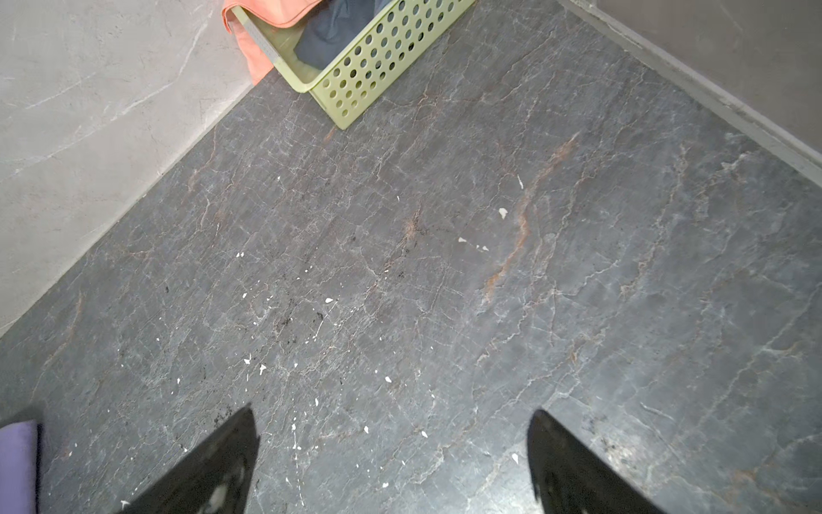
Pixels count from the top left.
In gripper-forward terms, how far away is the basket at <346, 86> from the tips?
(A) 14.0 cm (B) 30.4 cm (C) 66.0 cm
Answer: (B) 30.4 cm
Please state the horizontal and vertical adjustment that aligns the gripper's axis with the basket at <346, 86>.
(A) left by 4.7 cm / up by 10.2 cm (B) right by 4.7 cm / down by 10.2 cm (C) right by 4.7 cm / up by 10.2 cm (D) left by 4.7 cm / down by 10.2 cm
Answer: (A) left by 4.7 cm / up by 10.2 cm
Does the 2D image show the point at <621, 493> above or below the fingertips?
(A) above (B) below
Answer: (B) below
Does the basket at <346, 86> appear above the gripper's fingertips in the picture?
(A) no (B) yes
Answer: (B) yes
